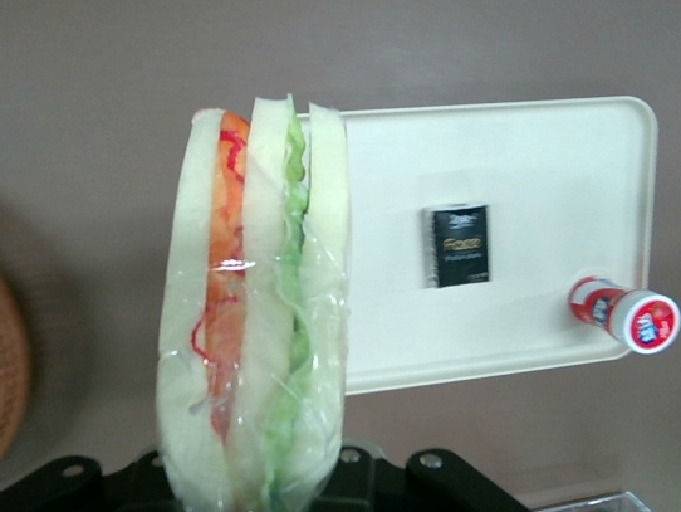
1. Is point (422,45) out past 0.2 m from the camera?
Yes
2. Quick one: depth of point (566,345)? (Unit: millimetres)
The camera is 515 mm from point (566,345).
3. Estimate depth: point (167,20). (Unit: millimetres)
399 mm or so.
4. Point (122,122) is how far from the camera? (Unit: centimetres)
40.8 cm from the camera.
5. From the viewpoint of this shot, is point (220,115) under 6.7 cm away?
No
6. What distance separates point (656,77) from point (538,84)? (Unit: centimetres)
approx 12.2 cm
